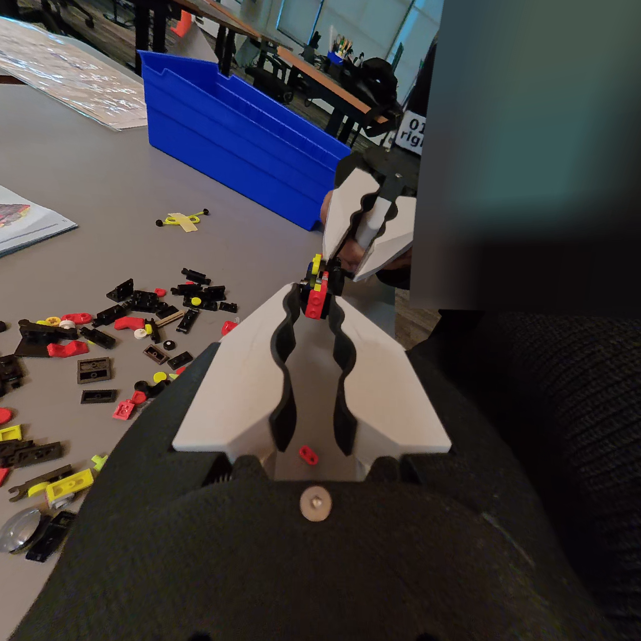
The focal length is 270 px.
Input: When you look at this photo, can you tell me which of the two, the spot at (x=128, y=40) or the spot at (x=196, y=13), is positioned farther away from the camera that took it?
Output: the spot at (x=128, y=40)
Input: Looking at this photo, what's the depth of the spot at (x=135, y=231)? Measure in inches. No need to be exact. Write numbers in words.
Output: eleven inches
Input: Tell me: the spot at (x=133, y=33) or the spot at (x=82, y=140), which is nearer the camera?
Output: the spot at (x=82, y=140)
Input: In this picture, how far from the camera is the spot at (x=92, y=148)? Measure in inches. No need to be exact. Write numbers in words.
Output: thirteen inches
